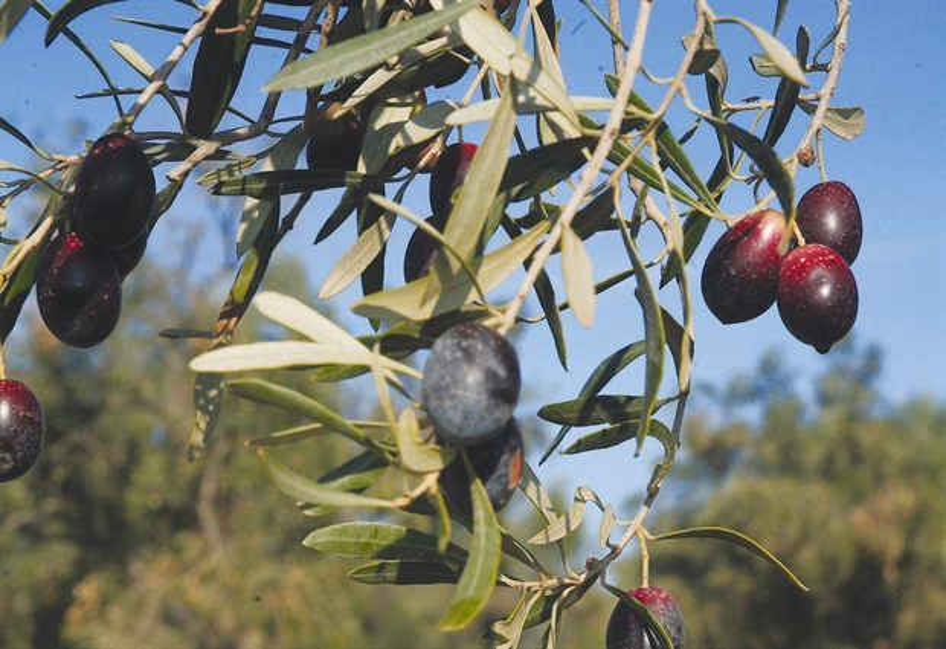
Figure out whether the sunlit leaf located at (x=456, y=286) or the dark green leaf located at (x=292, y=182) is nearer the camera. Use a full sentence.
Of the dark green leaf located at (x=292, y=182) and the sunlit leaf located at (x=456, y=286), the one in front from the camera's view is the sunlit leaf.
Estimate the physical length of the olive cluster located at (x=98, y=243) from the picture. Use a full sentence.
The overall length of the olive cluster located at (x=98, y=243) works out to 4.7 cm.
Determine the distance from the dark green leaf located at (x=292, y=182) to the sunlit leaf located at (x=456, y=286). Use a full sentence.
A string stretched from the dark green leaf located at (x=292, y=182) to the sunlit leaf located at (x=456, y=286) would measure 8.9 cm.
